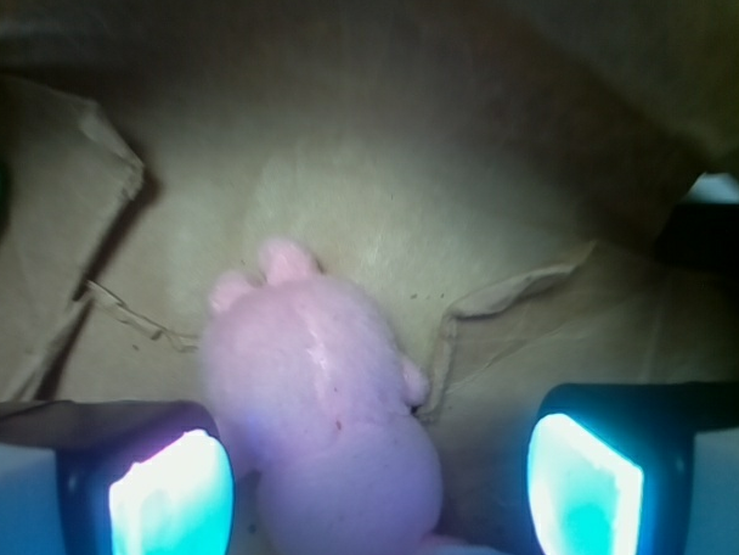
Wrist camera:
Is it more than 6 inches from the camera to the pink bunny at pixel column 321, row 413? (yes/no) No
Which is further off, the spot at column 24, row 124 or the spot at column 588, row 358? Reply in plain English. Farther: the spot at column 24, row 124
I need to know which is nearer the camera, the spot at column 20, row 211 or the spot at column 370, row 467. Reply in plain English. The spot at column 370, row 467 is closer to the camera.
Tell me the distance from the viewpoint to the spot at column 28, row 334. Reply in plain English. Approximately 4.4 inches.
